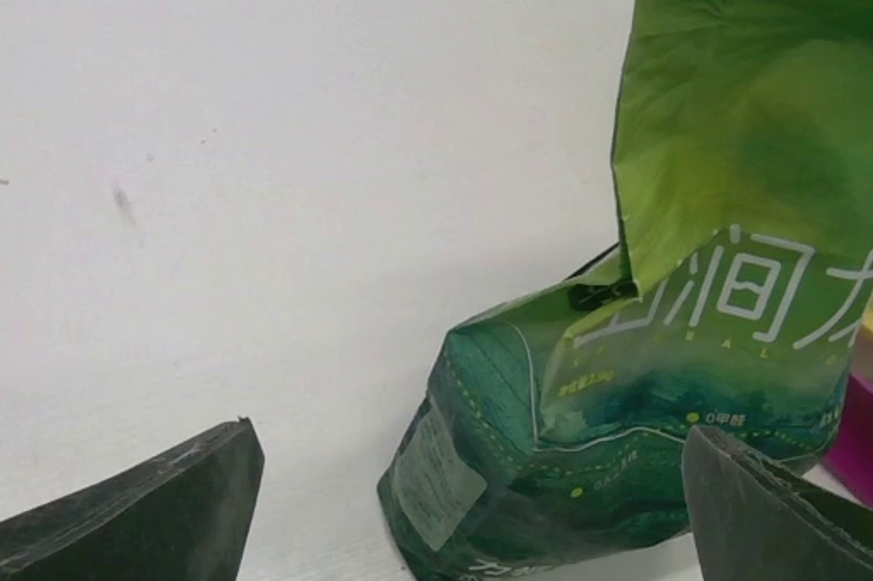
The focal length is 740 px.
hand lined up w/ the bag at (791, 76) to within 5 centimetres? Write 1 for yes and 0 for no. 0
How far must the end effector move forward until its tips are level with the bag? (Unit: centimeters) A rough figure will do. Approx. 11 centimetres.
